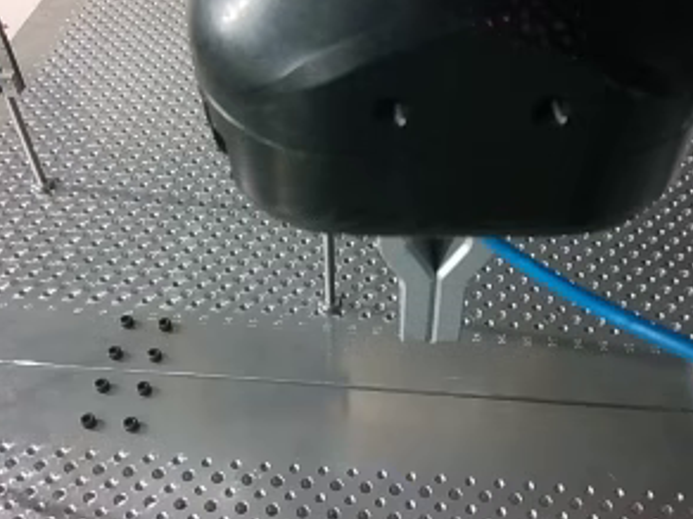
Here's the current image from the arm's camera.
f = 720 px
* **point column 639, row 439 depth (from camera) (centimetres):** 50
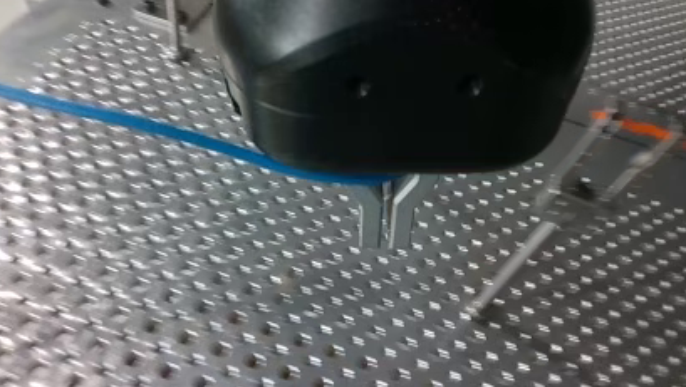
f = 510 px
* **point column 158, row 309 depth (from camera) (centimetres):** 29
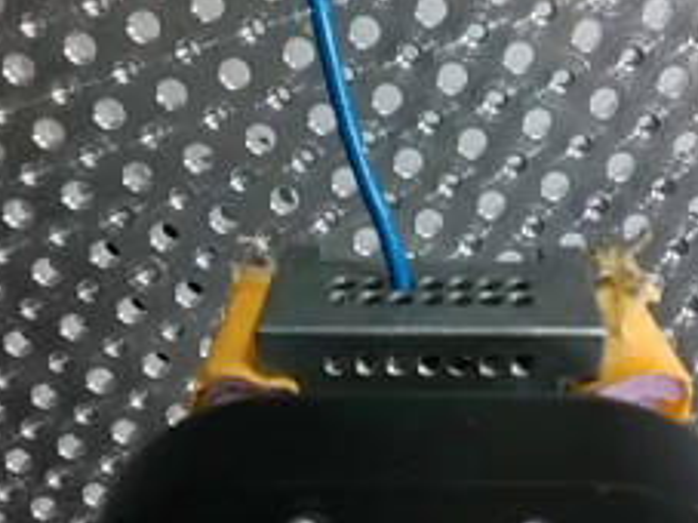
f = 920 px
* **point column 601, row 198 depth (from camera) (centimetres):** 28
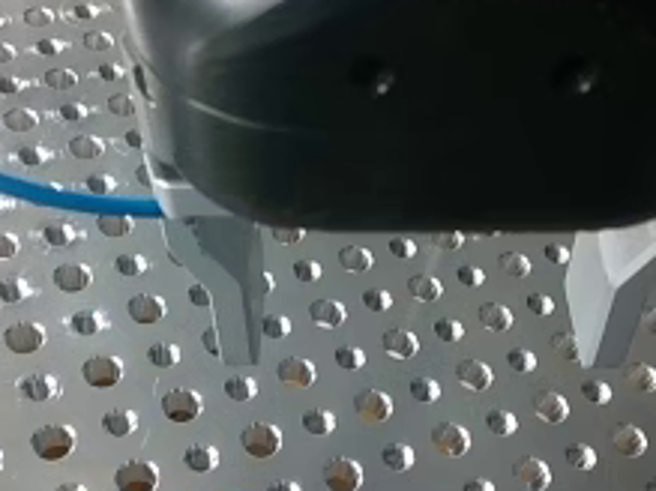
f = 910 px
* **point column 366, row 366 depth (from camera) (centimetres):** 22
